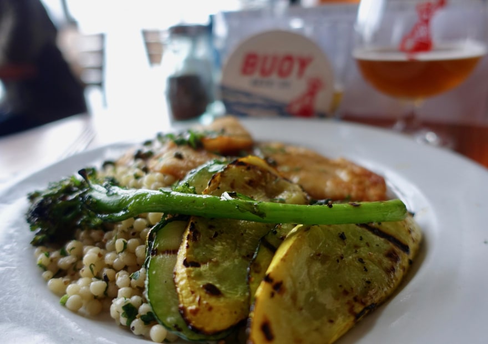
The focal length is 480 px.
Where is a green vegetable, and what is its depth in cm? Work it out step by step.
Pixel: (126, 205)
Edge pixels: (31, 205), (406, 210)
Apparent size = sqrt((406 - 31)**2 + (210 - 205)**2) = 375 px
True size ~ 16.1 cm
Depth = focal length * true size / apparent size = 480 * 16.1 / 375 = 20.6 cm
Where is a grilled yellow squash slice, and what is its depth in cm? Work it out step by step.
Pixel: (226, 248)
Edge pixels: (193, 328), (261, 160)
Apparent size = sqrt((261 - 193)**2 + (328 - 160)**2) = 181 px
True size ~ 7.1 cm
Depth = focal length * true size / apparent size = 480 * 7.1 / 181 = 18.8 cm
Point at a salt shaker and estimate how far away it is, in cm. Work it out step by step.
Pixel: (189, 71)
Edge pixels: (188, 119), (189, 24)
Apparent size = sqrt((189 - 188)**2 + (119 - 24)**2) = 95 px
True size ~ 8.5 cm
Depth = focal length * true size / apparent size = 480 * 8.5 / 95 = 42.9 cm
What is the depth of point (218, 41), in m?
0.519
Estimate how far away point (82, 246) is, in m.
0.237
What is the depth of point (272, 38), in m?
0.410
